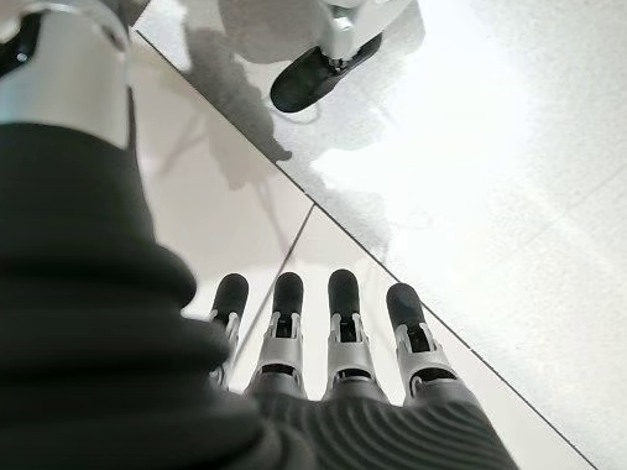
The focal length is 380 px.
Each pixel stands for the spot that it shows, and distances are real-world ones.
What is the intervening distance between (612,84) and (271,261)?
1.876 feet

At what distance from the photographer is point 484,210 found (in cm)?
65.2

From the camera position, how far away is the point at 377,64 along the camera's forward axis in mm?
588

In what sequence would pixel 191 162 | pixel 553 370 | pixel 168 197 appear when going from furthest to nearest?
pixel 553 370, pixel 191 162, pixel 168 197

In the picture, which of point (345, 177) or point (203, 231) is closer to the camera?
point (203, 231)

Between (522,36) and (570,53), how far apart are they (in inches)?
2.88

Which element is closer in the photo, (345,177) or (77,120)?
(77,120)

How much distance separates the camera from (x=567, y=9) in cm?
55.0

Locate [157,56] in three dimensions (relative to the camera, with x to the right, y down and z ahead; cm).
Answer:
(-21.3, -24.5, 51.6)

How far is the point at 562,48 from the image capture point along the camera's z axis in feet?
1.859

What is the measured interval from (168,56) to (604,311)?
2.736 feet

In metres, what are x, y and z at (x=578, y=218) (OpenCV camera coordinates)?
(0.420, -0.029, 0.646)

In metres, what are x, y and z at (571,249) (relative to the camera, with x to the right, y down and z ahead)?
(0.419, 0.021, 0.663)

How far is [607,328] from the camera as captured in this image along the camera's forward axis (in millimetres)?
705

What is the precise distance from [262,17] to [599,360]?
0.805 meters

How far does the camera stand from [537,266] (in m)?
0.677

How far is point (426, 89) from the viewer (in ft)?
1.951

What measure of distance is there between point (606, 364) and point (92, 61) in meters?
0.891

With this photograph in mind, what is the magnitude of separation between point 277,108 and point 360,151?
5.99 inches

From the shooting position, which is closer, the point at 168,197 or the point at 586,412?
the point at 168,197

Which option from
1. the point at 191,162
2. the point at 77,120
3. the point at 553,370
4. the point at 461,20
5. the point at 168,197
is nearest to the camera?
the point at 77,120

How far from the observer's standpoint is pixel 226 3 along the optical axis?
57.8cm

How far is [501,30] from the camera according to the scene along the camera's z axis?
22.12 inches
